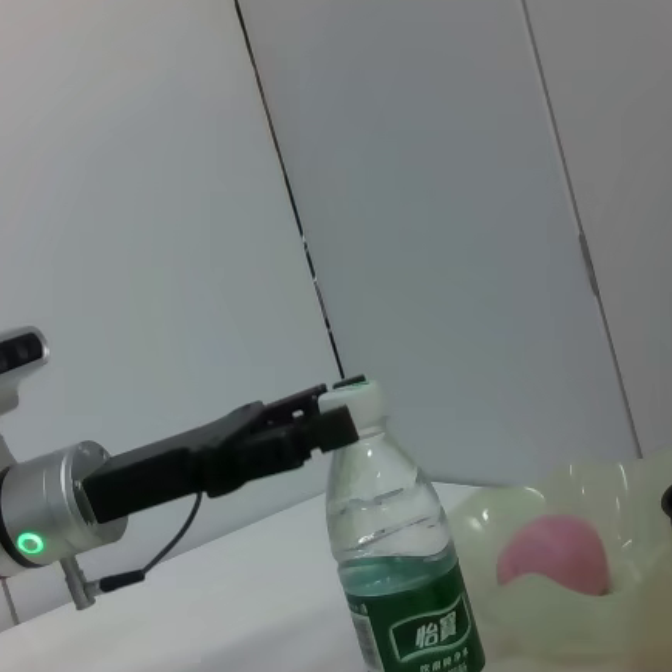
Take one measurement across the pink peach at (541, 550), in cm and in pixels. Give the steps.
Actual size ≈ 5.7 cm
Edge pixels: (507, 546), (605, 558)
Apparent size = √((605 - 507)² + (558 - 546)²) = 99 px
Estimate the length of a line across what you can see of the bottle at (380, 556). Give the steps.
Actual size ≈ 5.6 cm
Edge pixels: (339, 568), (449, 537)
Apparent size = √((449 - 339)² + (568 - 537)²) = 114 px
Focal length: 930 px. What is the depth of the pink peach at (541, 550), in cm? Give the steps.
Distance = focal length × actual size / apparent size = 930 × 5.7 / 99 = 53.5 cm
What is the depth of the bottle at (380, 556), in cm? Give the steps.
Distance = focal length × actual size / apparent size = 930 × 5.6 / 114 = 45.7 cm
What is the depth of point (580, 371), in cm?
72.8
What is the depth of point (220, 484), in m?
0.483
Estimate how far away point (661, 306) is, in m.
0.644
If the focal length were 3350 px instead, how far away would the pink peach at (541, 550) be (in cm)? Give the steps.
Distance = focal length × actual size / apparent size = 3350 × 5.7 / 99 = 192.9 cm
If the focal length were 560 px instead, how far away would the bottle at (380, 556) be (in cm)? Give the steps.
Distance = focal length × actual size / apparent size = 560 × 5.6 / 114 = 27.5 cm
